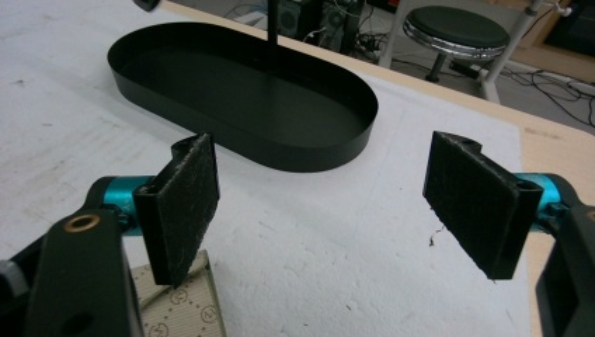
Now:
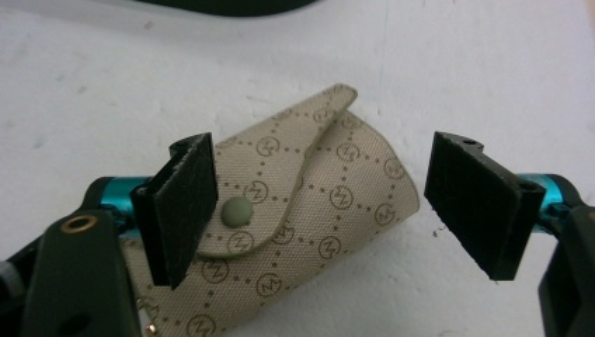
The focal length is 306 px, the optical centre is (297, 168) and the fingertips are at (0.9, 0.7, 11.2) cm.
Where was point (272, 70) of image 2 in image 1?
[282, 208]
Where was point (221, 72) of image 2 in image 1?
[248, 200]
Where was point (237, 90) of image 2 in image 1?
[254, 215]
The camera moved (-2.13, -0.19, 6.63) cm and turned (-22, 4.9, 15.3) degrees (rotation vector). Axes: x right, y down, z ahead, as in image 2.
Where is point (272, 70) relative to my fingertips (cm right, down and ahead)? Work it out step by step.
In image 1: (282, 208)
Lens distortion: small
With the camera's turn undone = (282, 208) rotated by (22, -4.9, -15.3) degrees = (250, 96)
Parallax in y = 96 - 70 = 26 px
Pixels from centre = 96 - 168 = -72 px
Depth = (focal length * move down - pixels from centre * move ahead) / parallax = (306 * (-0.19) - (-72) * 6.63) / 26 = (-58.14 - (-477.36)) / 26 = 419.22 / 26 = 16.1 cm
Right of the camera = (x - centre x) * depth / focal length = (272 - 297) * 16.1 / 306 = -1.3 cm
Down from the camera = (y - centre y) * depth / focal length = (70 - 168) * 16.1 / 306 = -5.2 cm
Offset = (right, down, depth) - fingertips = (-1.3, -5.2, 16.1) - (0.9, 0.7, 11.2) = (-2.2, -5.9, 4.9) cm
If I closed now, would that point be between the fingertips? no
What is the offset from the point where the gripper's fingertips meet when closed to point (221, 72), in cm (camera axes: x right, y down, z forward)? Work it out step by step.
In image 1: (248, 200)
Lens distortion: small
With the camera's turn undone = (248, 200) rotated by (22, -4.9, -15.3) degrees = (214, 97)
Parallax in y = 97 - 72 = 25 px
Pixels from centre = 97 - 168 = -71 px
Depth = (focal length * move down - pixels from centre * move ahead) / parallax = (306 * (-0.19) - (-71) * 6.63) / 25 = (-58.14 - (-470.73)) / 25 = 412.59 / 25 = 16.5 cm
Right of the camera = (x - centre x) * depth / focal length = (221 - 297) * 16.5 / 306 = -4.1 cm
Down from the camera = (y - centre y) * depth / focal length = (72 - 168) * 16.5 / 306 = -5.2 cm
Offset = (right, down, depth) - fingertips = (-4.1, -5.2, 16.5) - (0.9, 0.7, 11.2) = (-5.0, -5.9, 5.3) cm
If I closed now, would that point be between the fingertips? no
